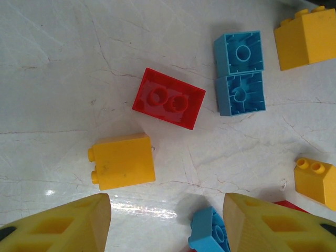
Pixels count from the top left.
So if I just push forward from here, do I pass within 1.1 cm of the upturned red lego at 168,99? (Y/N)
N
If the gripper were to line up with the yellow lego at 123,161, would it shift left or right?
left
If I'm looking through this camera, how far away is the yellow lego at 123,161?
13.9 cm
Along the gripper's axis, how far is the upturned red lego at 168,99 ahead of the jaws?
8.3 cm
